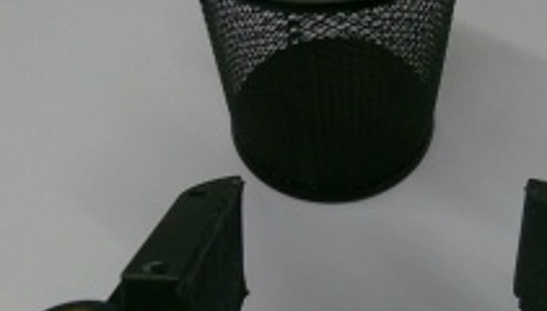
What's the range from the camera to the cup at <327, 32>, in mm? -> 151mm
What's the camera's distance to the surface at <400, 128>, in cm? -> 19.2cm
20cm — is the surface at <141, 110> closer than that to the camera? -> nope
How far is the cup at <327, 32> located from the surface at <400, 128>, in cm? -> 5.6cm
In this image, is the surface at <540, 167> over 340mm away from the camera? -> nope
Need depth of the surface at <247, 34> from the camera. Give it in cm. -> 15.8cm
